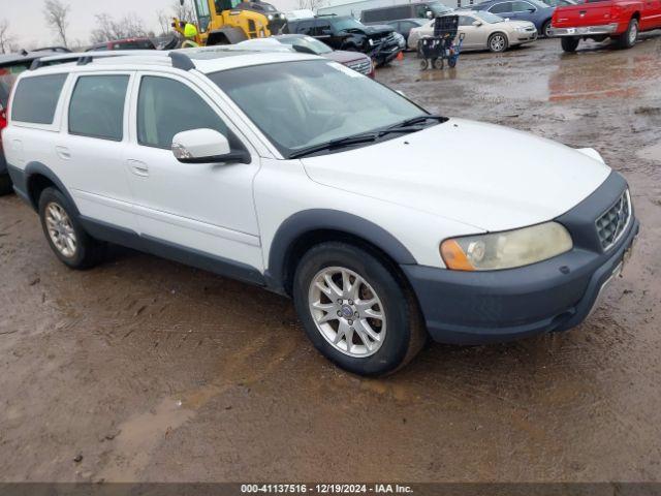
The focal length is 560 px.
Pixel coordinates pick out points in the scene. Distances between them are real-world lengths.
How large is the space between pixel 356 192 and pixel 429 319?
69cm

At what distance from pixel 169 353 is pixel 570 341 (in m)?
2.38

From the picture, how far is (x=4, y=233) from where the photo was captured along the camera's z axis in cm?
623

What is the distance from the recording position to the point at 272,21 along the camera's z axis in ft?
56.0

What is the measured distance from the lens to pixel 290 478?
8.04 ft

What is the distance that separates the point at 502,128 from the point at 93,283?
11.2 feet

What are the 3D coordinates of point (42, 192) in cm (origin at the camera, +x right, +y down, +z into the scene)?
(-246, -47, 480)

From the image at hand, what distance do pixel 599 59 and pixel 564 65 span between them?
0.96 meters

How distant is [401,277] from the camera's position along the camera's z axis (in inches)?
105

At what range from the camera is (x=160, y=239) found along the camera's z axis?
378 cm

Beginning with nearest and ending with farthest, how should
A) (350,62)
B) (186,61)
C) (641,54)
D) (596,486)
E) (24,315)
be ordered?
(596,486)
(186,61)
(24,315)
(350,62)
(641,54)

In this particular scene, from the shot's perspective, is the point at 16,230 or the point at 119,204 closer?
the point at 119,204

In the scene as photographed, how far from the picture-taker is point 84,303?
430 centimetres

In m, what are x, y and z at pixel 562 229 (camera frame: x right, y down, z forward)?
(1.05, -0.08, 2.53)

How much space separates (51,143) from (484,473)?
3.95 meters

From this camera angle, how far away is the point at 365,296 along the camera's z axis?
2.92 meters

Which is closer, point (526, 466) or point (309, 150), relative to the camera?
point (526, 466)

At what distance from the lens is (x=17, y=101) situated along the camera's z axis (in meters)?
4.97

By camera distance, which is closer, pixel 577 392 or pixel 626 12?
pixel 577 392

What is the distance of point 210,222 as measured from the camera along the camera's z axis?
133 inches

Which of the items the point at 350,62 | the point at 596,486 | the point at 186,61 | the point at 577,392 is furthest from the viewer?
the point at 350,62

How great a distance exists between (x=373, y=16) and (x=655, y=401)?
90.4 ft

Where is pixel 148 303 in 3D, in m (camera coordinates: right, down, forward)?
(-1.36, 0.41, 4.19)
